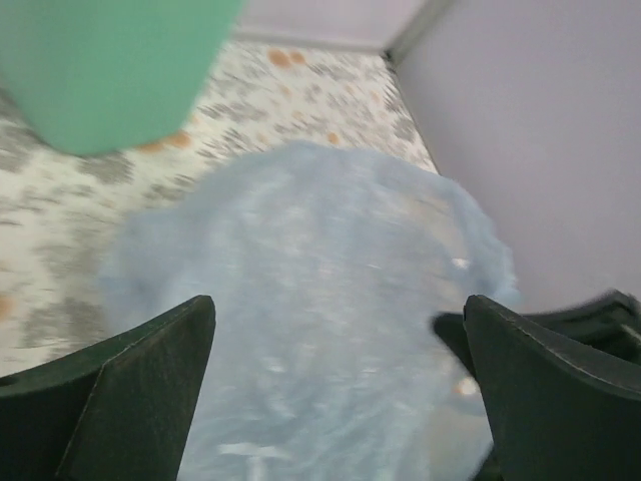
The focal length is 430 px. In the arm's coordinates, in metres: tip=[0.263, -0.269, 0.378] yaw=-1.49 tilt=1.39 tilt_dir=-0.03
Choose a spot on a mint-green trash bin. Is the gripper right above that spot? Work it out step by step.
Mint-green trash bin: pixel (103, 60)
Going straight down, the gripper lands at: (154, 411)
Offset right in the image ≈ -0.121 m
Offset up in the image ≈ 0.252 m
Image right, in the arm's axes = (cos(yaw), sin(yaw)) = (cos(-1.49), sin(-1.49)) = (0.081, -0.997)
Image up, in the arm's axes = (-sin(yaw), cos(yaw)) = (0.997, 0.081)
Move = offset right * image right + offset up * image up = -0.121 * (0.081, -0.997) + 0.252 * (0.997, 0.081) = (0.241, 0.141) m
Goal = tip + move = (0.263, -0.269) + (0.241, 0.141) = (0.504, -0.128) m
Distance to move = sqrt(0.241^2 + 0.141^2) = 0.279 m
Lined up (within 0.02 m)? 0.279 >= 0.02, so no
